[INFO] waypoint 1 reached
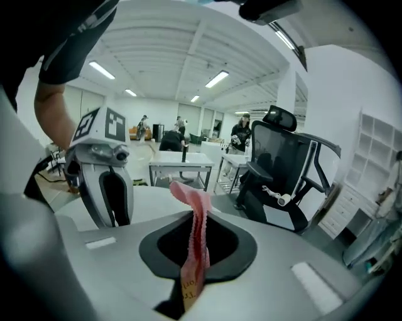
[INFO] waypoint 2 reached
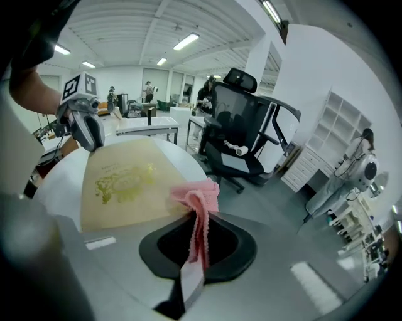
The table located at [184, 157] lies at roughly 1 ft from the camera.
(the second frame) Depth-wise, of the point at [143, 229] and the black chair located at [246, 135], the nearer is the point at [143, 229].
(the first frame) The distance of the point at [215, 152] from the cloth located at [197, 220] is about 11 ft.
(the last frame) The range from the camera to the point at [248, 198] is 3 ft.
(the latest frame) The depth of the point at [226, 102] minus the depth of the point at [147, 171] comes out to 2 ft.
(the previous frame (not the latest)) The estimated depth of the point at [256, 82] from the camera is 7 ft.
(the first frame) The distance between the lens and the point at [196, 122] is 17 ft.
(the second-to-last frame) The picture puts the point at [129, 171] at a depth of 7 ft.
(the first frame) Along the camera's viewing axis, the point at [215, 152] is 11 ft out.
